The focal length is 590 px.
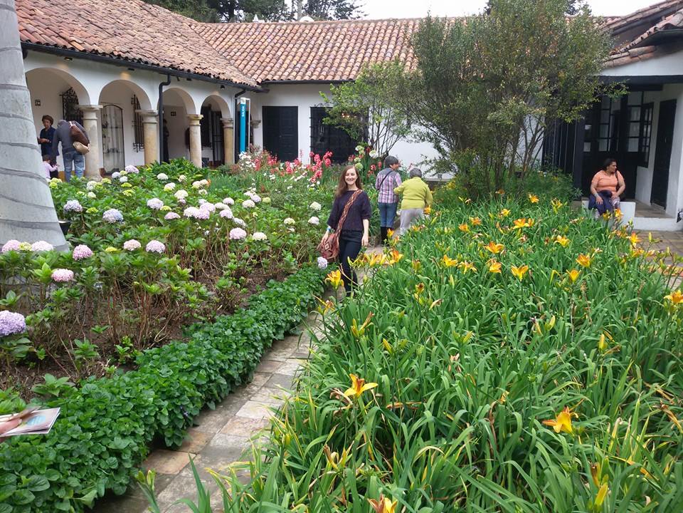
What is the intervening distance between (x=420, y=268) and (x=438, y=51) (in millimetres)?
5193

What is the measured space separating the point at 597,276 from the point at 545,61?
4.54 metres

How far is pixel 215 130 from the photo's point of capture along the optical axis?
20.8m

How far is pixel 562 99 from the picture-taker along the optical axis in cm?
850

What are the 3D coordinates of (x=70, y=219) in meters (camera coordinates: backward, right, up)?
(-6.07, -2.81, 0.38)

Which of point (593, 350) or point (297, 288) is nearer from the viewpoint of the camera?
point (593, 350)

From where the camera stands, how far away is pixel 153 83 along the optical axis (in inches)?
572

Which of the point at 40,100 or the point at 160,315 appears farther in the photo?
the point at 40,100

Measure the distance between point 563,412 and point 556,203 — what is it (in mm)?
5888

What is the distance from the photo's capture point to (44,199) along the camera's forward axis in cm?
485

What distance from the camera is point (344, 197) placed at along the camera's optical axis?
6.07m

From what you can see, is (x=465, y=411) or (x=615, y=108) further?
(x=615, y=108)

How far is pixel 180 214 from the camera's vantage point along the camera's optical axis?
20.5ft

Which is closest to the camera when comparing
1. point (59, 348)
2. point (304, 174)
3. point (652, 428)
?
point (652, 428)

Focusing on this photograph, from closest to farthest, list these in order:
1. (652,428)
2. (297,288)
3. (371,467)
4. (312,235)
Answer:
(371,467) → (652,428) → (297,288) → (312,235)

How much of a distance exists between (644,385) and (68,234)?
5074 mm

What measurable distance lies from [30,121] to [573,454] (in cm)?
482

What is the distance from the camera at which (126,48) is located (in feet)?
42.8

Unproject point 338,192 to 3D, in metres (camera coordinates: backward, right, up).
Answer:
(-6.13, -0.03, 0.67)

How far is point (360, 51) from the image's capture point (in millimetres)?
18875

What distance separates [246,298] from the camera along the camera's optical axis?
5.32 m

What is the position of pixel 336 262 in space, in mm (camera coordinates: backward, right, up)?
(-6023, -47, -62)

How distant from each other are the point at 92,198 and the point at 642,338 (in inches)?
223
